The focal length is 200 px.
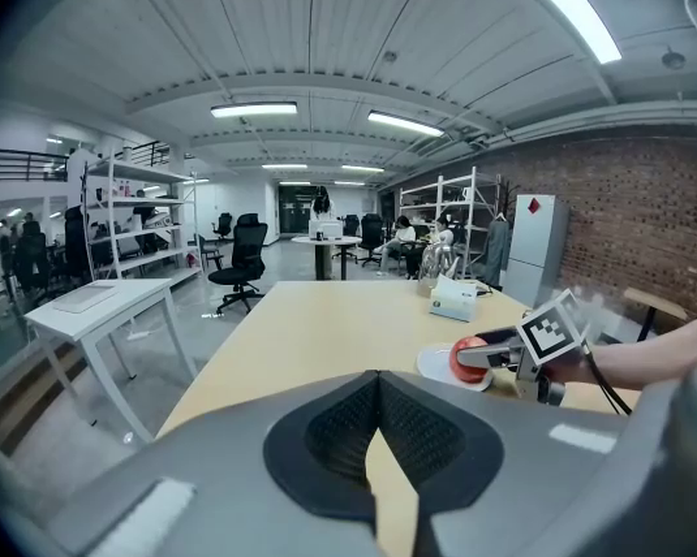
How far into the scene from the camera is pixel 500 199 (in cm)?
255.9

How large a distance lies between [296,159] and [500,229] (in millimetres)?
5123

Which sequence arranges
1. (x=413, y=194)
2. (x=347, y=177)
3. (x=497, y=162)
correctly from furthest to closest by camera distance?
(x=347, y=177), (x=413, y=194), (x=497, y=162)

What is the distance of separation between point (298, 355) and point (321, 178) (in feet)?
18.42

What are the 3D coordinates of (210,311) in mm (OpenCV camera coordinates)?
(-1640, 384, 2111)

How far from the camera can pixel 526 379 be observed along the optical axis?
0.624 feet

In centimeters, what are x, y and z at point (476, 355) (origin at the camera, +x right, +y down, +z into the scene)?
(19.6, 12.3, 25.6)

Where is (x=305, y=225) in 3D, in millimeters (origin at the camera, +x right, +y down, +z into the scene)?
(-1253, -1518, 5578)

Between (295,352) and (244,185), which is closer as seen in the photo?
(295,352)

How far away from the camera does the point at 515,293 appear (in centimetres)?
197.5

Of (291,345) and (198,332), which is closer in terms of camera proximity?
(291,345)

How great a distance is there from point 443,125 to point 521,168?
1.48 m

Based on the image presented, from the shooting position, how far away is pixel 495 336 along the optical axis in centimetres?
29.6

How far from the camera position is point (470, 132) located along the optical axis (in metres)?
2.53

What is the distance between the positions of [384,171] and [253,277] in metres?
4.47

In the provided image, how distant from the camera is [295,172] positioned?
200.08 inches

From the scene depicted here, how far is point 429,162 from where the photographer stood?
419.8cm

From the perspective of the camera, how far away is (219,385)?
0.994ft

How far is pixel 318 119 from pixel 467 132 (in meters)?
2.62

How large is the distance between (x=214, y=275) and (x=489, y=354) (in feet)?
7.89

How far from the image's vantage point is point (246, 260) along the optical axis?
2.17 meters

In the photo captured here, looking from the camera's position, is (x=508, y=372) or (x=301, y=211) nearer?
(x=508, y=372)

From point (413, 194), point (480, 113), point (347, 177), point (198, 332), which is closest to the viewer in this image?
point (198, 332)
